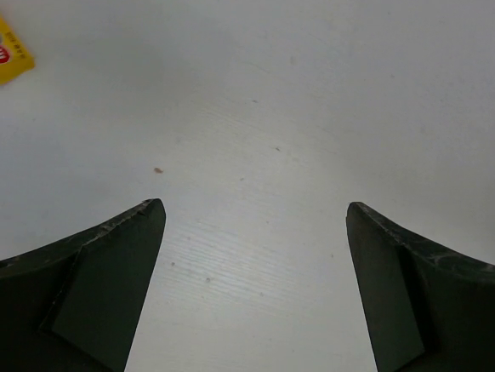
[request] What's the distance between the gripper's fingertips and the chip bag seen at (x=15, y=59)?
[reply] The chip bag is 0.200 metres away.
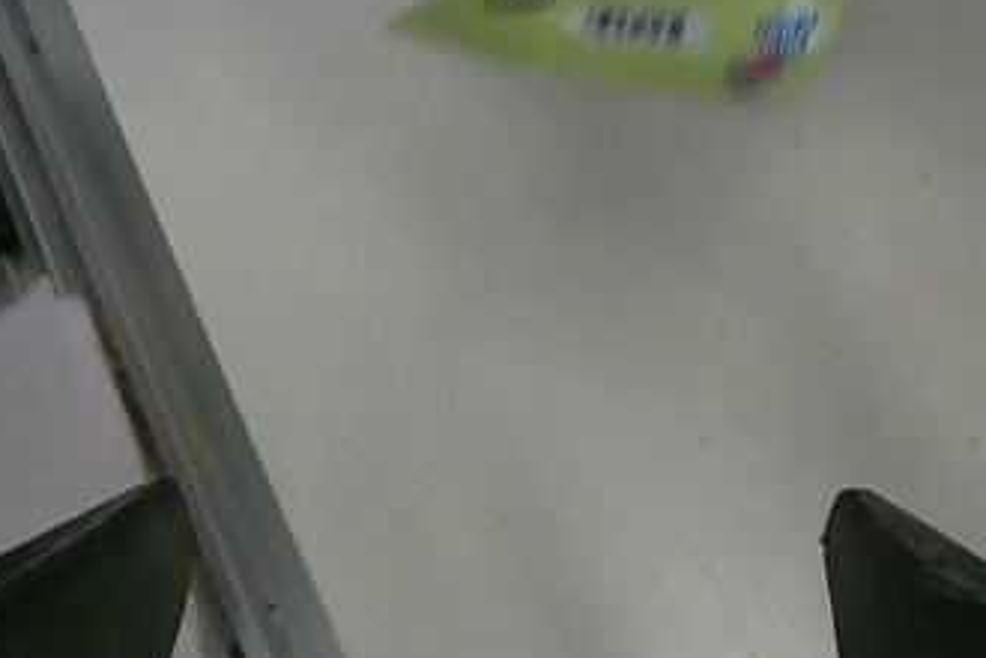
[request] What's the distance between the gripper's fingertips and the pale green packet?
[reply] The pale green packet is 0.100 metres away.
